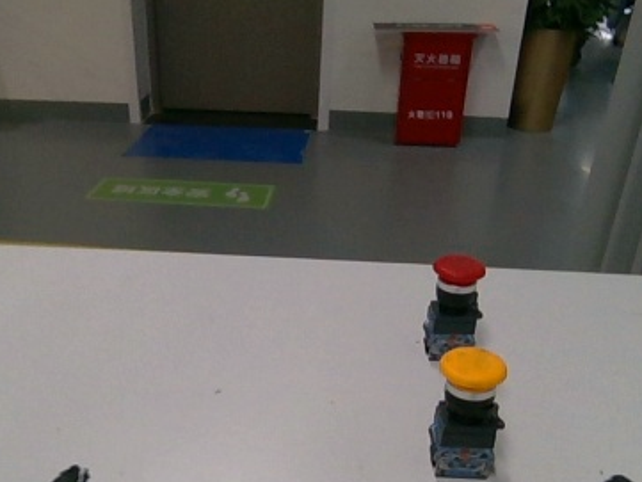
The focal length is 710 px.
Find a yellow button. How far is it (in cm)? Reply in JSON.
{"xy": [475, 370], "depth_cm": 39.5}
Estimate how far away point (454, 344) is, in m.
0.532
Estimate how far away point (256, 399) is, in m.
0.498
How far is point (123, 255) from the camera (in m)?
0.704
